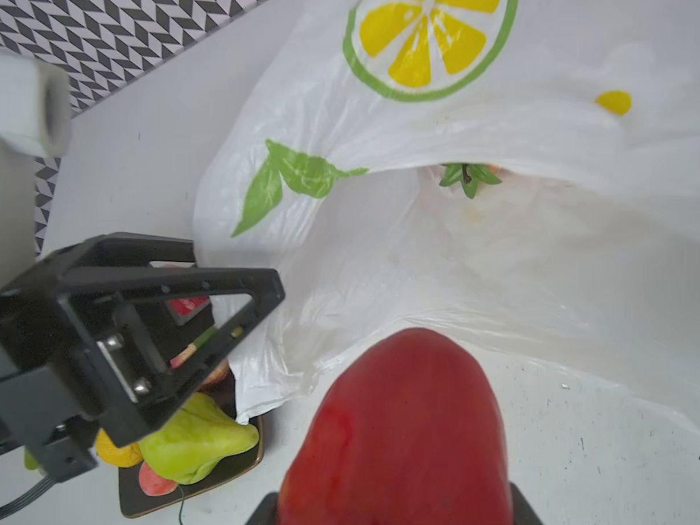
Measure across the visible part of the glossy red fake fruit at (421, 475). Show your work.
True size ≈ 4.5 cm
Edge pixels: (286, 475), (507, 475)
Size in pixels = 507 - 286 = 221 px
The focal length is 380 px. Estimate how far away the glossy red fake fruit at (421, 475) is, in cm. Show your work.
Distance = focal length · true size / size in pixels = 380 · 4.5 / 221 = 7.7 cm
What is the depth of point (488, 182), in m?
0.270
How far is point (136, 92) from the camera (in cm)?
55.6
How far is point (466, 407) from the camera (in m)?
0.084
